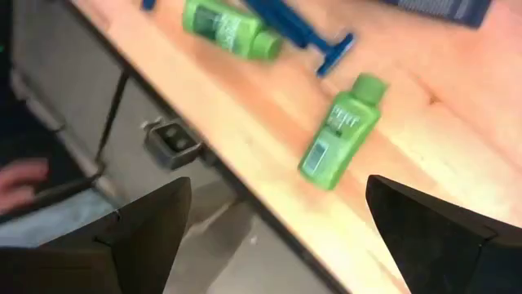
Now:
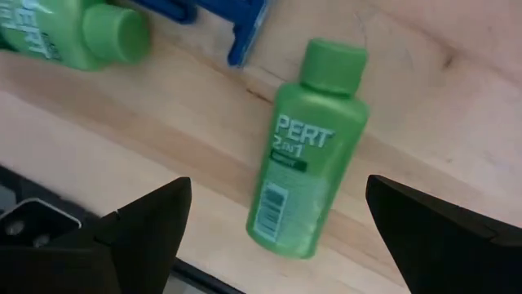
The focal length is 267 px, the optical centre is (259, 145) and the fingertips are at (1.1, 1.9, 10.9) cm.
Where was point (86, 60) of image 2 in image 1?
[247, 54]
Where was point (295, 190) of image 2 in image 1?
[332, 146]
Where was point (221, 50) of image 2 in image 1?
[314, 67]
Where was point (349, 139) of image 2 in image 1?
[367, 126]
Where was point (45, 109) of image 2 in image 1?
[205, 73]
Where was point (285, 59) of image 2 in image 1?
[346, 79]
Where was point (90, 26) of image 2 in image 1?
[257, 40]
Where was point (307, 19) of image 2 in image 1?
[363, 62]
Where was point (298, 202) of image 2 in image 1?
[332, 153]
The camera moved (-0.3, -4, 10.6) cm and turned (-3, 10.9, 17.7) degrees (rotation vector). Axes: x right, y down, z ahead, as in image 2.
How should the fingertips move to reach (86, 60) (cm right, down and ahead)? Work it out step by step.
In image 1: (247, 54)
Lens distortion: small
Corrected for the turn = (247, 54) rotated by (3, -10.9, -17.7) degrees = (164, 51)
Disparity in x = 164 - 86 = 78 px
Pixels from centre = 164 - 259 = -95 px
Depth = (focal length * move right - pixels from centre * move ahead) / disparity = (267 * (-0.3) - (-95) * 10.6) / 78 = (-80.1 - (-1007)) / 78 = 926.9 / 78 = 11.9 cm
Right of the camera = (x - centre x) * depth / focal length = (86 - 259) * 11.9 / 267 = -7.7 cm
Down from the camera = (y - centre y) * depth / focal length = (60 - 145) * 11.9 / 267 = -3.8 cm
Offset = (right, down, depth) - fingertips = (-7.7, -3.8, 11.9) - (1.1, 1.9, 10.9) = (-8.8, -5.7, 1.0) cm
Between the fingers? no
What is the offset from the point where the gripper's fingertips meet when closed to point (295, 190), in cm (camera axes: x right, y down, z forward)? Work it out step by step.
In image 1: (332, 146)
Lens distortion: small
Corrected for the turn = (332, 146) rotated by (3, -10.9, -17.7) degrees = (275, 118)
Disparity in y = 118 - 190 = -72 px
Pixels from centre = 118 - 145 = -27 px
Depth = (focal length * move down - pixels from centre * move ahead) / disparity = (267 * (-4) - (-27) * 10.6) / (-72) = (-1068 - (-286.2)) / (-72) = -781.8 / (-72) = 10.9 cm
Right of the camera = (x - centre x) * depth / focal length = (295 - 259) * 10.9 / 267 = 1.5 cm
Down from the camera = (y - centre y) * depth / focal length = (190 - 145) * 10.9 / 267 = 1.8 cm
Offset = (right, down, depth) - fingertips = (1.5, 1.8, 10.9) - (1.1, 1.9, 10.9) = (0.4, -0.1, 0.0) cm
Between the fingers? yes
